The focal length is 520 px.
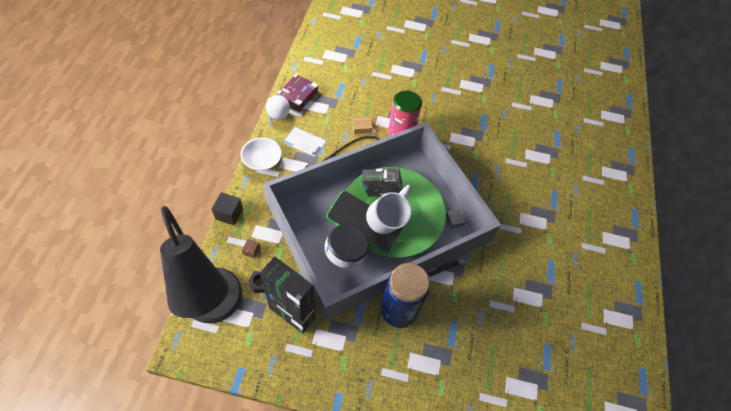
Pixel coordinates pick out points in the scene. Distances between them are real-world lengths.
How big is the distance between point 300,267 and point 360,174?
0.276 meters

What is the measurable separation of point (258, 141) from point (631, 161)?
90.6 cm

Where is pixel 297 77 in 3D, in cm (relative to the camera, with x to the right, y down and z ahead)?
(-17.2, -32.2, 130.1)

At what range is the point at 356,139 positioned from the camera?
4.061ft

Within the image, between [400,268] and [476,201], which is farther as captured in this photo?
[476,201]

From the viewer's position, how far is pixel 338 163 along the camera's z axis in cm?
113.2

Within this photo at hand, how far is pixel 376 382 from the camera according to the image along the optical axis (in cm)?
95.6

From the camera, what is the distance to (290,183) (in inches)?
43.54

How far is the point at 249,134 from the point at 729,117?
5.446 feet

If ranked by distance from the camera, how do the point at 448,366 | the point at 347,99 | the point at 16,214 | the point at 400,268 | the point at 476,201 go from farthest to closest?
1. the point at 16,214
2. the point at 347,99
3. the point at 476,201
4. the point at 448,366
5. the point at 400,268

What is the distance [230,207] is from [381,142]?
1.171ft

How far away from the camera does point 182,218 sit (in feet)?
6.313

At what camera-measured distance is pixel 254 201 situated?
1.136m

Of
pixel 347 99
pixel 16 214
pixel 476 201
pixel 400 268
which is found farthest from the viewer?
pixel 16 214

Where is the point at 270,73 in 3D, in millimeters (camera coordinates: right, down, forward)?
(-430, -596, 2332)

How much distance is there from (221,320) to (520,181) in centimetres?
73.5

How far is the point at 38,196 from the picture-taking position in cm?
193.2

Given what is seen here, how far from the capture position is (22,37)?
92.18 inches

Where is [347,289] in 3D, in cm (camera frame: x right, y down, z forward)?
(-3.7, 16.9, 104.3)

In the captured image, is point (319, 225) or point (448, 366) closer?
point (448, 366)

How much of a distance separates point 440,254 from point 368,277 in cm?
15.6

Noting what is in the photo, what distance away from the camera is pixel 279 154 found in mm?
1180
